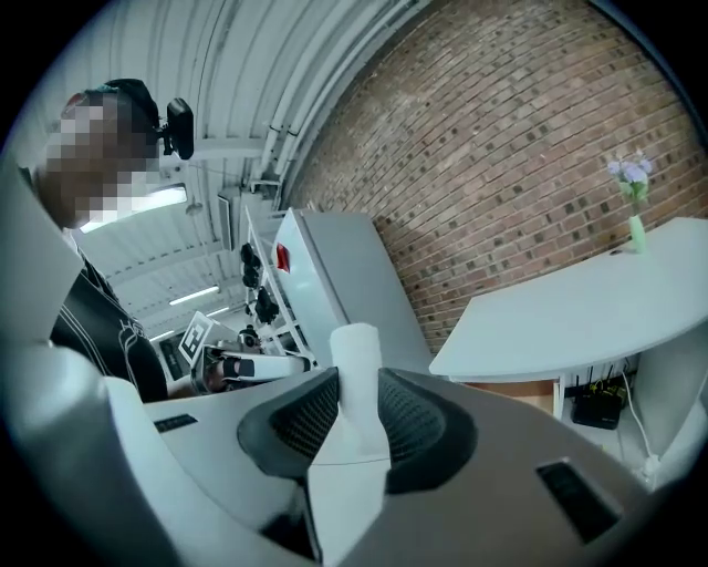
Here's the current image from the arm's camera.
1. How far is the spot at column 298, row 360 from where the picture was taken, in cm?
16.9 cm or so.
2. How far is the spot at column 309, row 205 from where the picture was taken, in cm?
174.0 cm or so.
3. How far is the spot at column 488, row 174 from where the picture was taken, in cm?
61.8 cm or so.
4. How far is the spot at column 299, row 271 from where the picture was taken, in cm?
86.7 cm or so.
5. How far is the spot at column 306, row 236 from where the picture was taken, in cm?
78.0 cm or so.
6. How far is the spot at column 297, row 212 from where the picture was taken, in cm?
78.2 cm or so.
